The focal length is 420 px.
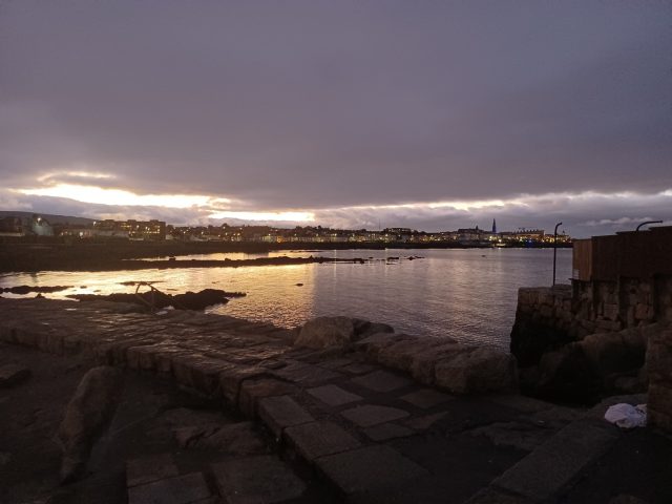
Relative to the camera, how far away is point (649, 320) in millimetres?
12258

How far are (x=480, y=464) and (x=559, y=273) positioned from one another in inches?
2624

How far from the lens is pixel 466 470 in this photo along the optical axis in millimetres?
3217

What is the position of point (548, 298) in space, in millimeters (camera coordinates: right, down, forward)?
(9120, 2004, 17906)

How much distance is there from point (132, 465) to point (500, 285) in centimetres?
4612

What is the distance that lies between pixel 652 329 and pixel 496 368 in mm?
7545

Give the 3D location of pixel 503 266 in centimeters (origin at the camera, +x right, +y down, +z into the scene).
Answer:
(3167, 268, 7894)

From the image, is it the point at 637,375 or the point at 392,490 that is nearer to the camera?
the point at 392,490

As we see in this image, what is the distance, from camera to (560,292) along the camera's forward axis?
18.1 meters

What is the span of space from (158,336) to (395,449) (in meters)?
5.29

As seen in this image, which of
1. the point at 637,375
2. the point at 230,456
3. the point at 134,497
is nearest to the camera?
the point at 134,497

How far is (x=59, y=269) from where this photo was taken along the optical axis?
5347 cm

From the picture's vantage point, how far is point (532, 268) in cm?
7362

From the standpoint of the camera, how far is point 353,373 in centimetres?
550

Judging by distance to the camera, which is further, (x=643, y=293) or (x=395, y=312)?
(x=395, y=312)

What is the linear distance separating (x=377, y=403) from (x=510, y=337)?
1845cm

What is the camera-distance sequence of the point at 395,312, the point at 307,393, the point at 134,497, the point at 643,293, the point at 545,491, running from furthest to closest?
the point at 395,312 → the point at 643,293 → the point at 307,393 → the point at 134,497 → the point at 545,491

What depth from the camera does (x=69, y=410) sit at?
4.64 meters

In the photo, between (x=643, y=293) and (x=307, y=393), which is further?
(x=643, y=293)

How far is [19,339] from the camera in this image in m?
8.10

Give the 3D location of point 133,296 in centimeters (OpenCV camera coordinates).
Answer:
(-1426, 315, 2945)

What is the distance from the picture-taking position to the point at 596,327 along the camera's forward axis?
14688 millimetres

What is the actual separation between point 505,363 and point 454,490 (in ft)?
7.56
